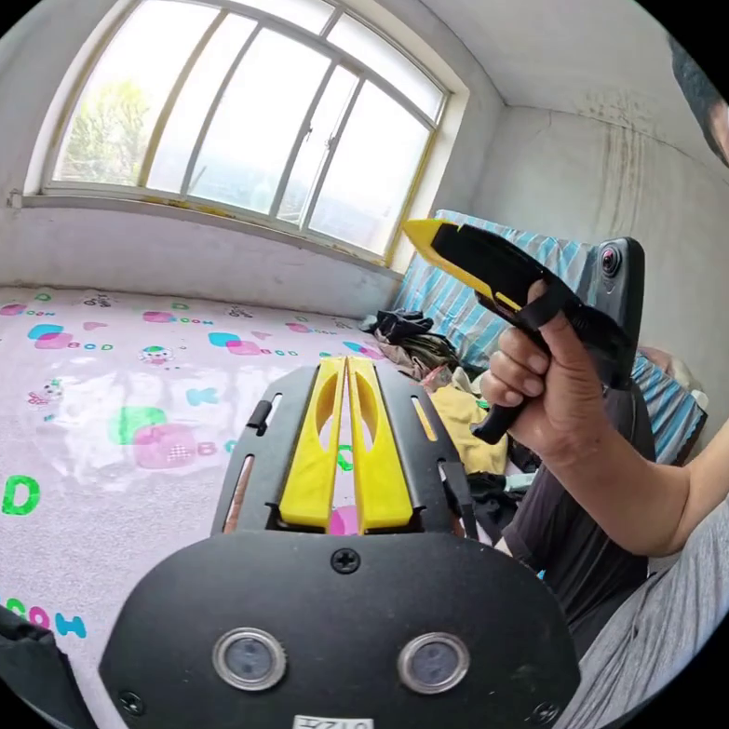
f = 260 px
Prompt: distance from camera to the spot at pixel (238, 244)?
A) 1234 cm
B) 608 cm
C) 148 cm
D) 300 cm
Response: C) 148 cm

Prompt: distance from camera to the spot at pixel (340, 134)?
A) 76 cm
B) 350 cm
C) 163 cm
D) 751 cm
Response: C) 163 cm

Prompt: distance from camera to the spot at pixel (310, 194)?
A) 280 cm
B) 183 cm
Response: B) 183 cm

Prompt: distance from camera to the spot at pixel (336, 339)?
A) 173 cm
B) 95 cm
Response: A) 173 cm

Prompt: distance from camera to the spot at pixel (349, 494)?
A) 32 cm
B) 63 cm
Response: B) 63 cm

